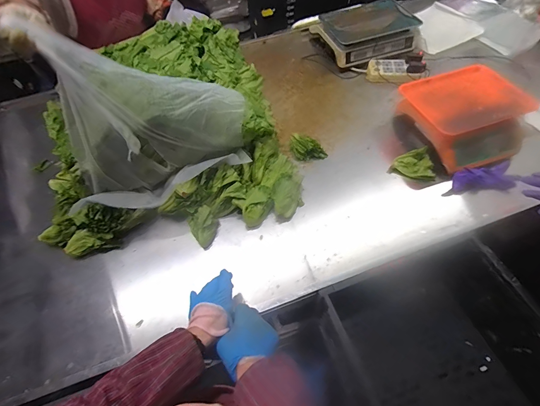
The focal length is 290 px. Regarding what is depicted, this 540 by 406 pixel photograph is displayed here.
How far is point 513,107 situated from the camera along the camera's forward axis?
0.79 m

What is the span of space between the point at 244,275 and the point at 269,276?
6.1cm

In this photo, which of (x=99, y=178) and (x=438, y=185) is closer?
(x=99, y=178)

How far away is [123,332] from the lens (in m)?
0.64

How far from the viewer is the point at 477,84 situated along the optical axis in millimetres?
846

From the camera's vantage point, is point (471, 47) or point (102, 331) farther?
point (471, 47)

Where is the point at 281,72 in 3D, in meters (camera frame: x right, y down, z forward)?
(0.046, -0.521, 1.159)

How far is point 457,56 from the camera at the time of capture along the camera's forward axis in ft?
3.79

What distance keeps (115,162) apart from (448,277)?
0.89 m

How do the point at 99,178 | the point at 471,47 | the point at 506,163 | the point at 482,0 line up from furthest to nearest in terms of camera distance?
the point at 482,0
the point at 471,47
the point at 506,163
the point at 99,178

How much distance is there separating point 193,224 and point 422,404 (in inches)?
27.17

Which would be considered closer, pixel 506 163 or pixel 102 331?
pixel 102 331

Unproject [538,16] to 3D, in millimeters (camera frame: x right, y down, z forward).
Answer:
(1089, -756, 1176)

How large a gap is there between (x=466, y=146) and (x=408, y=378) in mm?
605

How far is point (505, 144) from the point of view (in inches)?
30.70

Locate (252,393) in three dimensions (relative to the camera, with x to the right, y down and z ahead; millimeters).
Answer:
(-23, 253, 386)

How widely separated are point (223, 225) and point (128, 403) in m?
0.45

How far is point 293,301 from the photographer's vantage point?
0.64m

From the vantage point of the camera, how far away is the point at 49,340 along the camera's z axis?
0.65 meters

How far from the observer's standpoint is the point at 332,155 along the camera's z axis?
885mm

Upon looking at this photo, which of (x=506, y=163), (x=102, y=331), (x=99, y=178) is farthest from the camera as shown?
(x=506, y=163)

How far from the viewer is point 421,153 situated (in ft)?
2.65

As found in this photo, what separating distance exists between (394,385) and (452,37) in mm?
1295
